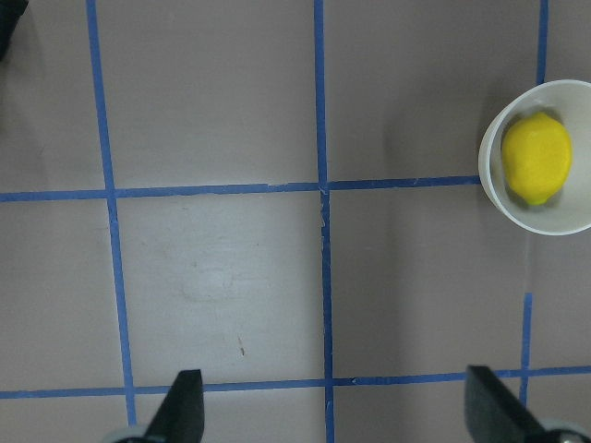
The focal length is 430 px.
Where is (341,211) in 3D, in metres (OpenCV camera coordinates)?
(0.049, -0.013, 0.485)

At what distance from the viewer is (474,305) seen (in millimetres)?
506

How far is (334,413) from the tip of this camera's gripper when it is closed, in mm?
406

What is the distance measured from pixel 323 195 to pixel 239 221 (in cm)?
9.9

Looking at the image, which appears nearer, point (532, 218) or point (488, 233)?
point (532, 218)

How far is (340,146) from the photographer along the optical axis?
47.4 cm

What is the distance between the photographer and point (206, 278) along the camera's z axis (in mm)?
494

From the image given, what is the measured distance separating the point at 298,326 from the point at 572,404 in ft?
1.17

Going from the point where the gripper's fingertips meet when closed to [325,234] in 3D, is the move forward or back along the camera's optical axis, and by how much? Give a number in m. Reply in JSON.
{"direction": "forward", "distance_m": 0.329}

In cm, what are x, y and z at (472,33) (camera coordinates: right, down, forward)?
(18.7, -20.3, 45.8)

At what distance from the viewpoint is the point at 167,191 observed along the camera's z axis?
47.8cm

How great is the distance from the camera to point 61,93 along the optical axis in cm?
45.9

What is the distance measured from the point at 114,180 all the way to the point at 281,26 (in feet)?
0.81

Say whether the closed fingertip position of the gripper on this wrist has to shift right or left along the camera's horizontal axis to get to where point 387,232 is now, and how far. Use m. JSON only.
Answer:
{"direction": "right", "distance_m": 0.090}

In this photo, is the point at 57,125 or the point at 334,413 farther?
the point at 334,413

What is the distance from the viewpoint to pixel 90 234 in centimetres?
48.4

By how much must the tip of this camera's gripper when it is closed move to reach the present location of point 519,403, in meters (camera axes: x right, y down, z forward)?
(0.049, -0.007, -0.042)

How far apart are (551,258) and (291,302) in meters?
0.31

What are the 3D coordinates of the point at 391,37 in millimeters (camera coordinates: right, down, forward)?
(99, -198, 457)

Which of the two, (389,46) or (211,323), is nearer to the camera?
(389,46)

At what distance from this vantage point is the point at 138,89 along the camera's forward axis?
460mm

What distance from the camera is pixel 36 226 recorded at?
0.48 metres

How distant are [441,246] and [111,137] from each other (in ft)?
1.28

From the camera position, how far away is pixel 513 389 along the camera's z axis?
52.4cm

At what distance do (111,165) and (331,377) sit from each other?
0.35m
